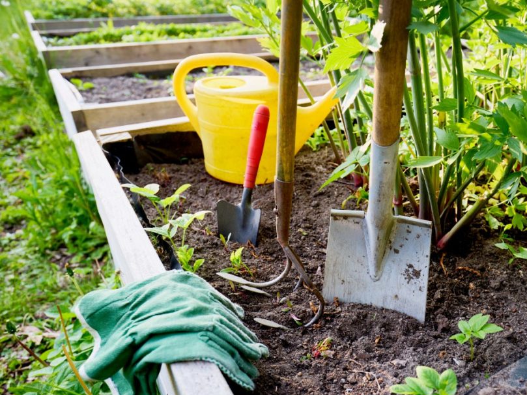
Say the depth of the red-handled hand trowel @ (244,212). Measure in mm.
1245 millimeters
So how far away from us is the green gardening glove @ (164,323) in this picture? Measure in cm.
88.0 centimeters
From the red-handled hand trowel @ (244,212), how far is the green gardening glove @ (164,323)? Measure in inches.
15.8 inches
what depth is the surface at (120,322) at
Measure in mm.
933 millimeters
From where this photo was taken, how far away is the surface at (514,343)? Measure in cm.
97.5 centimeters
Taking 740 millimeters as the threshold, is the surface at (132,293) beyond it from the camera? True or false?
True
